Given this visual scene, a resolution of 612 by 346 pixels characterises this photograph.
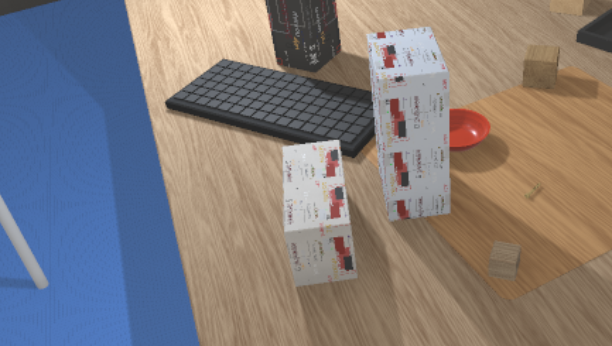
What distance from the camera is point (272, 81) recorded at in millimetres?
972

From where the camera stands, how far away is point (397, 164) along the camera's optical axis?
0.68m

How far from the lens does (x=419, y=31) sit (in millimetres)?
691

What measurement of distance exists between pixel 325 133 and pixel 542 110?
0.924ft

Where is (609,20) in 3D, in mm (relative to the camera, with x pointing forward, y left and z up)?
(1019, -471, 238)

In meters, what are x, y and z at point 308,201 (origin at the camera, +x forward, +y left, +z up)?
(0.661, -0.003, -0.027)

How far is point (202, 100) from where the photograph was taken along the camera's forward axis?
0.95 m

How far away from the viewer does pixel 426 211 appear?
0.72 meters

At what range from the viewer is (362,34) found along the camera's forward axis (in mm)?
1091

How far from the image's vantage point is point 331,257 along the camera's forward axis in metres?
0.65

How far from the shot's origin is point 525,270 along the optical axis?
2.119ft

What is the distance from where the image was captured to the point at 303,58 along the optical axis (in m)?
1.01

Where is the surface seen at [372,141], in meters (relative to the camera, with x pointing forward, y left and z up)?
(0.852, -0.084, 0.039)
